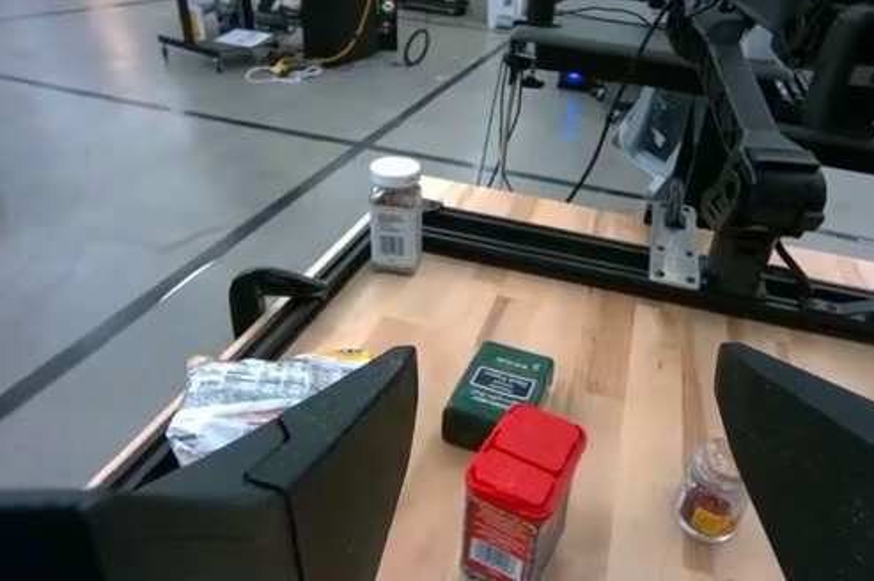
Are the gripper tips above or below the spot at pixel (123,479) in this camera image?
above
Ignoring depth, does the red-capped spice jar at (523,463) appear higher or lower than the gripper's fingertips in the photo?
lower
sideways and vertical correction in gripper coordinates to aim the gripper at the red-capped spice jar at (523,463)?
0.007 metres to the left, 0.137 metres down
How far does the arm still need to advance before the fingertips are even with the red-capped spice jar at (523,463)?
approx. 0.144 metres
